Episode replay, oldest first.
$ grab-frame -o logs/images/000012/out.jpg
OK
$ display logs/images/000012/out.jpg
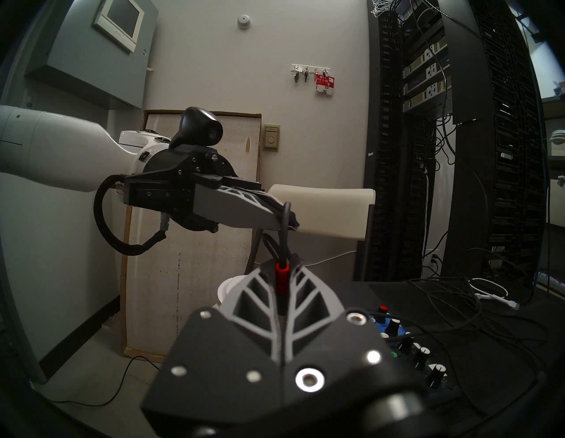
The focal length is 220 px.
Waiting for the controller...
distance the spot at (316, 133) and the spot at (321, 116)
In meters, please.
Around 0.097 m
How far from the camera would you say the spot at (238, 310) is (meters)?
Around 0.079 m
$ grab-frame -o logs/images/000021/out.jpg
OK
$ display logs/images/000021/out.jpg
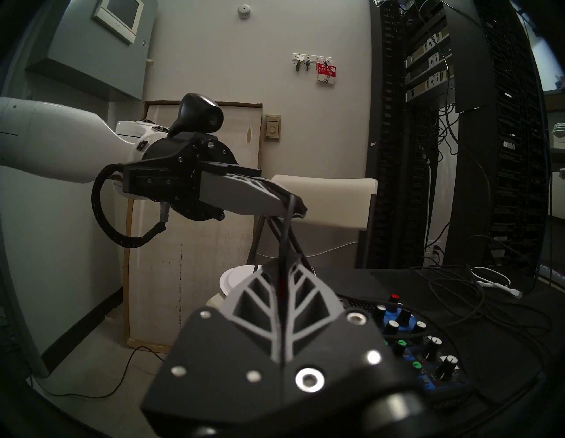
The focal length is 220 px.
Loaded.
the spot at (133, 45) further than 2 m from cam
No
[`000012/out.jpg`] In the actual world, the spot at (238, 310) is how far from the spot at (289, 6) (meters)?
Around 1.571 m
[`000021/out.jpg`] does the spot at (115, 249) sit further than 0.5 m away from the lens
Yes
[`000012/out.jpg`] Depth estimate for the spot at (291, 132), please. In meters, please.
Around 1.144 m
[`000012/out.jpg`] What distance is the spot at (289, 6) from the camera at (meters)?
Around 1.045 m
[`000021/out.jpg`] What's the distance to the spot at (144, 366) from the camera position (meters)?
Around 0.809 m
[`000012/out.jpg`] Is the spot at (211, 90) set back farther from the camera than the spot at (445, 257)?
Yes
